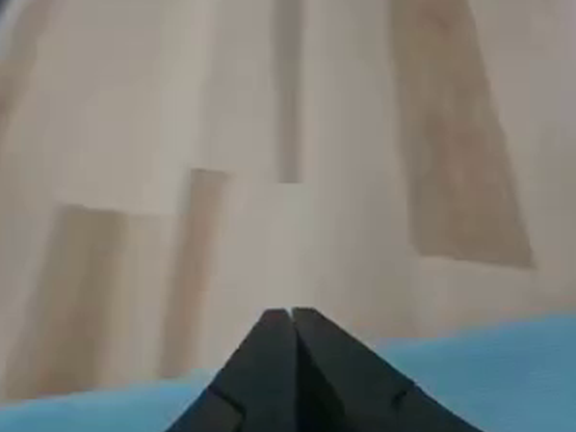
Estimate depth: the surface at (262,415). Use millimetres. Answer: 67
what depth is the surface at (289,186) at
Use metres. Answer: 0.244
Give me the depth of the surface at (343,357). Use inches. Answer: 3.3
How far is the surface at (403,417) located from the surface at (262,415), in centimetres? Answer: 1.5
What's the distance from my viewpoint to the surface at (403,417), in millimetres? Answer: 68
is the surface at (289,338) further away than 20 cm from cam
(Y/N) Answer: N
